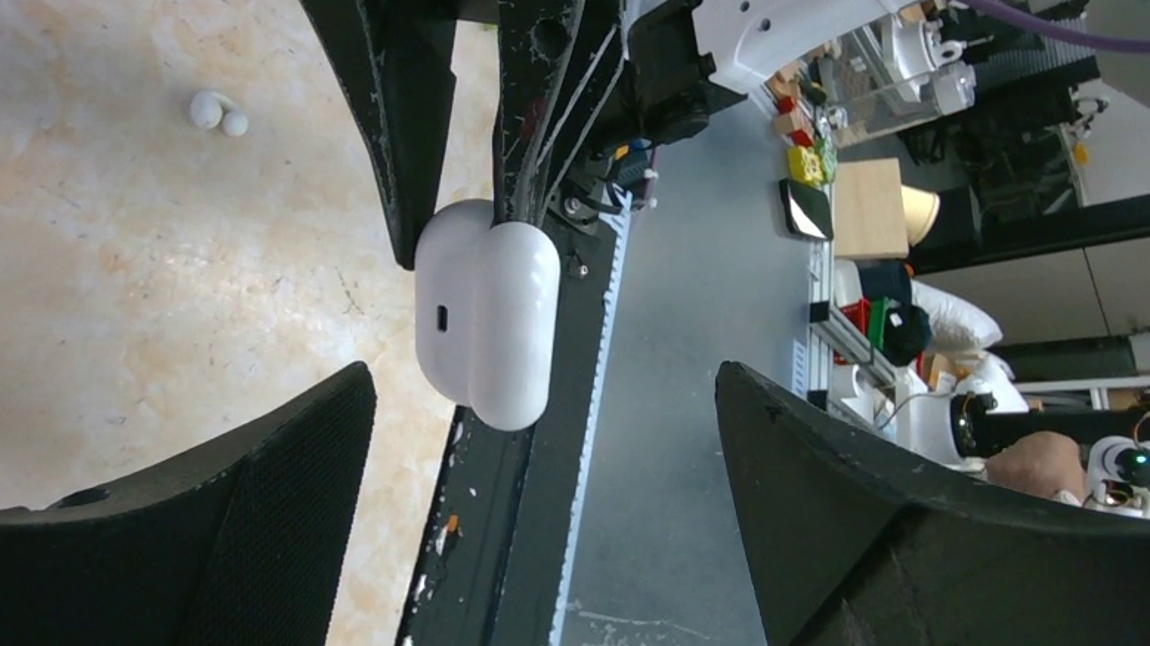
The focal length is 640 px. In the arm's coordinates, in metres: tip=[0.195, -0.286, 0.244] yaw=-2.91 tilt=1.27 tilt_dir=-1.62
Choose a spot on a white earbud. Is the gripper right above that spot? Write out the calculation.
White earbud: pixel (215, 111)
Going straight down, the gripper lands at: (221, 434)
Offset right in the picture ≈ -0.032 m
Offset up in the picture ≈ 0.157 m
Picture right, in the arm's axes = (cos(yaw), sin(yaw)) = (cos(-2.91), sin(-2.91)) = (-0.973, -0.230)
Picture up, in the arm's axes = (-sin(yaw), cos(yaw)) = (0.230, -0.973)
Move = offset right × picture right + offset up × picture up = -0.032 × (-0.973, -0.230) + 0.157 × (0.230, -0.973) = (0.067, -0.145) m
Target = tip + move = (0.195, -0.286) + (0.067, -0.145) = (0.262, -0.431) m
Length of the move = √(0.067² + (-0.145)²) = 0.160 m
Lined up (within 0.02 m)? 0.160 ≥ 0.02, so no
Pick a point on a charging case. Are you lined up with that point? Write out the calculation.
Charging case: pixel (485, 266)
Going straight down, the gripper lands at: (221, 434)
Offset right in the picture ≈ -0.003 m
Offset up in the picture ≈ 0.032 m
Picture right, in the arm's axes = (cos(yaw), sin(yaw)) = (cos(-2.91), sin(-2.91)) = (-0.973, -0.230)
Picture up, in the arm's axes = (-sin(yaw), cos(yaw)) = (0.230, -0.973)
Move = offset right × picture right + offset up × picture up = -0.003 × (-0.973, -0.230) + 0.032 × (0.230, -0.973) = (0.010, -0.030) m
Target = tip + move = (0.195, -0.286) + (0.010, -0.030) = (0.205, -0.316) m
Length of the move = √(0.010² + (-0.030)²) = 0.032 m
Lined up (within 0.02 m)? 0.032 ≥ 0.02, so no
